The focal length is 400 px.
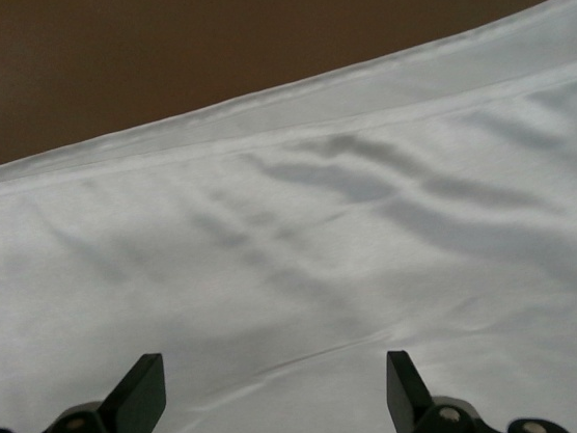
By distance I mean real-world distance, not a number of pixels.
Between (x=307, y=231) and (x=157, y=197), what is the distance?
99 mm

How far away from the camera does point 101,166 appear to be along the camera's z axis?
265 millimetres

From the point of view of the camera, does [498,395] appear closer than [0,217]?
Yes

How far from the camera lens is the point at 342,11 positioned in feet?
0.809

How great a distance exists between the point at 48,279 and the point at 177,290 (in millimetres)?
89

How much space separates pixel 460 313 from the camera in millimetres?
246

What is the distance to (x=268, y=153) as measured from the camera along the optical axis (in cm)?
25.4

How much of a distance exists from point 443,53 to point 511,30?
0.138 ft

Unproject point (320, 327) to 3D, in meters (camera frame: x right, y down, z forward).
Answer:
(0.020, 0.071, 0.255)

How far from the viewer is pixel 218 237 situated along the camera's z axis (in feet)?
0.850

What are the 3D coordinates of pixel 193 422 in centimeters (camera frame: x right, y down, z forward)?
(-6.2, 13.5, 26.5)

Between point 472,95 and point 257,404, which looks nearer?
point 472,95

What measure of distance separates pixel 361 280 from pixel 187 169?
0.131 metres

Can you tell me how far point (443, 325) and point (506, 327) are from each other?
0.128 feet

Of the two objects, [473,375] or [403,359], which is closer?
[403,359]

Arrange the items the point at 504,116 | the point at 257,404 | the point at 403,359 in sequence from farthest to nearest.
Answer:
the point at 257,404 > the point at 504,116 > the point at 403,359

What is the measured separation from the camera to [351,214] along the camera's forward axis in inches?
9.85

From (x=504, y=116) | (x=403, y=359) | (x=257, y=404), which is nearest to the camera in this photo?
(x=403, y=359)

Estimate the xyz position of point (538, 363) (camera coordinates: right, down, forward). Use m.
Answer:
(0.155, 0.092, 0.243)

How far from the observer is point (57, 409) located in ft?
0.896

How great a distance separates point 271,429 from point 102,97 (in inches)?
9.53

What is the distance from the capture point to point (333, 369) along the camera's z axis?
0.837 ft

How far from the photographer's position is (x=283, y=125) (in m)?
0.252
